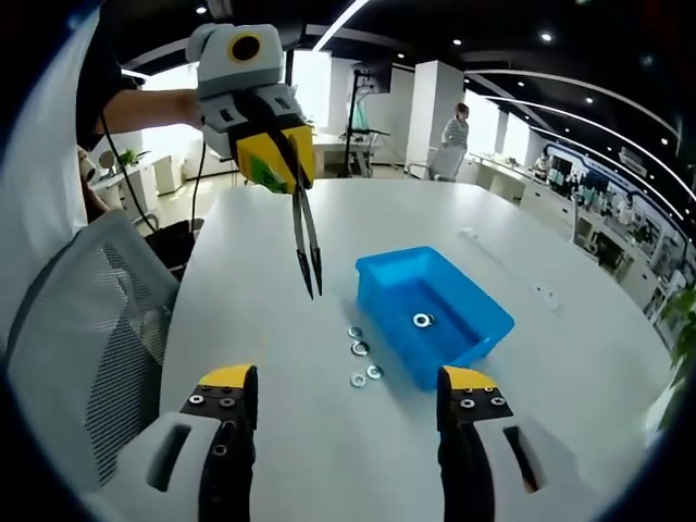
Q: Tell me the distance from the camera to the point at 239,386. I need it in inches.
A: 4.4 inches.
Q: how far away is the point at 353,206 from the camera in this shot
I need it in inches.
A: 22.2 inches.
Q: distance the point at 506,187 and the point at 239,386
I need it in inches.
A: 141.9 inches.
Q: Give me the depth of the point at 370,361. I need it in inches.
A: 8.5 inches.
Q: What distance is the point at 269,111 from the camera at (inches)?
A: 5.4 inches.
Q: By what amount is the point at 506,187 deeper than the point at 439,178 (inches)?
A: 18.4 inches.
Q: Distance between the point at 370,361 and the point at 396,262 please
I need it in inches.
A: 5.3 inches.
